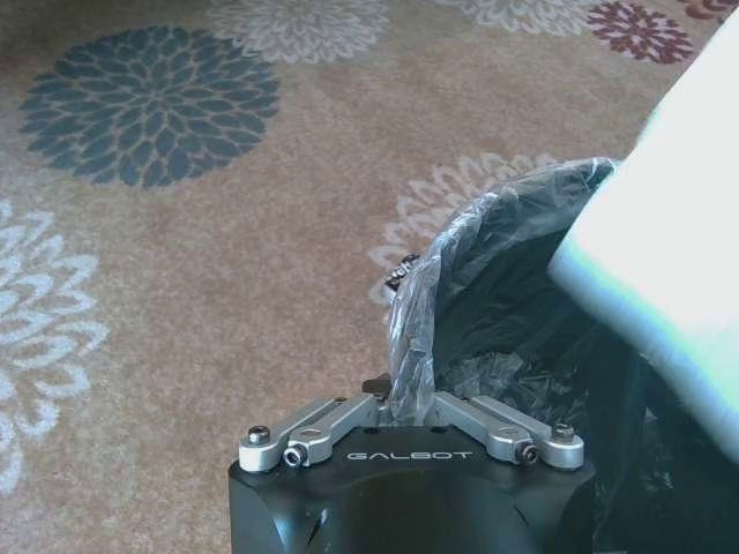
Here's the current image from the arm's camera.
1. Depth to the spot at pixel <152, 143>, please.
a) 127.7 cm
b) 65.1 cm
b
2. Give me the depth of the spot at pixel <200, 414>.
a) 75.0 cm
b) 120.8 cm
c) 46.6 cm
c
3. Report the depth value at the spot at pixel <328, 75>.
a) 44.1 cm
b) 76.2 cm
b
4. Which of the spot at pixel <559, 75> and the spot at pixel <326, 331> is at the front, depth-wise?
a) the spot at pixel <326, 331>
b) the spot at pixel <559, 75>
a
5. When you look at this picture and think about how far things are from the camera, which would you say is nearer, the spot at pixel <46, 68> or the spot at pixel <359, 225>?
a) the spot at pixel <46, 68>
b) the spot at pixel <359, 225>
b
